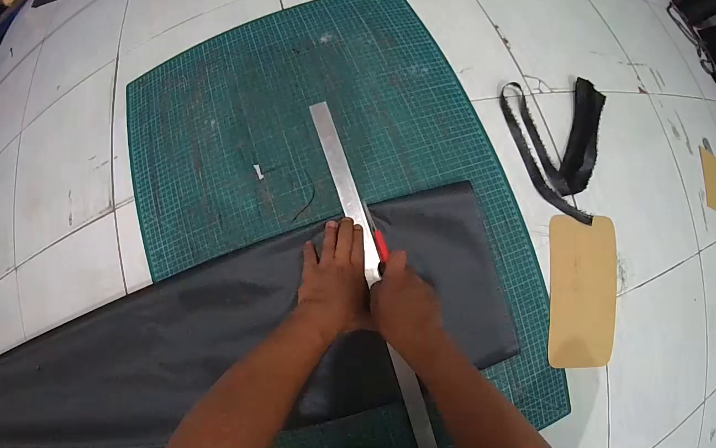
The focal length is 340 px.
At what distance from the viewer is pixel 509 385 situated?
17.65 inches

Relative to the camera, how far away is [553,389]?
44.4 centimetres

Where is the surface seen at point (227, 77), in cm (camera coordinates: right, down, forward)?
(-23.3, -27.4, 54.8)

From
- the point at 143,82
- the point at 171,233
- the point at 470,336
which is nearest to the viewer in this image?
the point at 470,336

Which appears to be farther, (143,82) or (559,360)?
(143,82)

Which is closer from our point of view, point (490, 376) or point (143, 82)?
point (490, 376)

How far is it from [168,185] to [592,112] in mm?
780

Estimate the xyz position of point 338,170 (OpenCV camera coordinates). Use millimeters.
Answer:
(-30, -81, 507)

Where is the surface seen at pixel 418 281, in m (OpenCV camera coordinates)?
(0.071, 0.067, 0.388)

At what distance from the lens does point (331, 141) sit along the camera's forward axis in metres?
0.516

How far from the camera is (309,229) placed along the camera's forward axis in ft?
1.629

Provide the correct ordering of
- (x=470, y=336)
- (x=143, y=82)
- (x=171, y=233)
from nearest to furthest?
(x=470, y=336)
(x=171, y=233)
(x=143, y=82)

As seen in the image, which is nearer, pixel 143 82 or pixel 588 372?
pixel 588 372

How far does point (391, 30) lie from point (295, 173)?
0.330m

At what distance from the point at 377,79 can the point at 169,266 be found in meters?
0.460

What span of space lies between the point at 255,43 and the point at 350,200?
36.8 centimetres

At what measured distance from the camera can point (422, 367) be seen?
0.322 metres

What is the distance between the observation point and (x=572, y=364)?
45.1cm

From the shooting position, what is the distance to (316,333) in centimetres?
31.9

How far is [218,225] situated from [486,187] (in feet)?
1.377

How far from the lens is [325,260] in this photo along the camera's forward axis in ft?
1.416

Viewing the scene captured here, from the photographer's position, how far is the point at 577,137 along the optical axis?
512 millimetres

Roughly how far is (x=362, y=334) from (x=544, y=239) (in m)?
0.329
